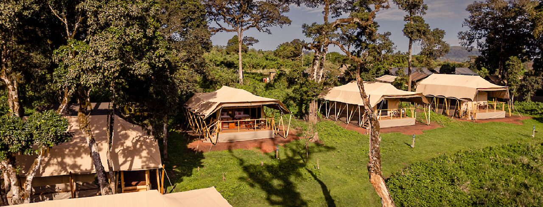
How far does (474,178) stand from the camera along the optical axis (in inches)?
567

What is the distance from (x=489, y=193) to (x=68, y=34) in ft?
55.4

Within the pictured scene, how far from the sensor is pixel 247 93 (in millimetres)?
23031

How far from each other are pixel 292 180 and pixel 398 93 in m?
15.7

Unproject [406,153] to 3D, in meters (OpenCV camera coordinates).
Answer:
(7.94, 2.94, 18.67)

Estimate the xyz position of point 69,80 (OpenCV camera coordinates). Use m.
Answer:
(-6.18, -0.70, 9.70)

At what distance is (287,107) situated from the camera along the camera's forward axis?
3117 centimetres

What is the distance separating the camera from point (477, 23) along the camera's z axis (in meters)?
39.1

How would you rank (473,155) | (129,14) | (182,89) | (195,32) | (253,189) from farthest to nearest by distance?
1. (195,32)
2. (182,89)
3. (473,155)
4. (253,189)
5. (129,14)

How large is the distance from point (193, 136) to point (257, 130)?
4634 millimetres

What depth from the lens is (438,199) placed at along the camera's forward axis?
12.6m

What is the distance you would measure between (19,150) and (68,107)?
9.84 meters

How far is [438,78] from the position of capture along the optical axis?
3597 centimetres

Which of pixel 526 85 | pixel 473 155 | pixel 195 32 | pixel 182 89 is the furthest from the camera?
pixel 526 85

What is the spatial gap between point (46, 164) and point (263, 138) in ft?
42.1

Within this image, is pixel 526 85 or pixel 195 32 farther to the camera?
pixel 526 85

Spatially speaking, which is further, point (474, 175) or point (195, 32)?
point (195, 32)

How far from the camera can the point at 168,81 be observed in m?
14.7

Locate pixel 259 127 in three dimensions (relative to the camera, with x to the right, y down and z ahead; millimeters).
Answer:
(-880, 1745, 23047)

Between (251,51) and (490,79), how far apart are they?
134ft

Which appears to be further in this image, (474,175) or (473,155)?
(473,155)

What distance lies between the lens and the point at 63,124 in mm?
9367

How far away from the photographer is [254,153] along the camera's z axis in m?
18.7
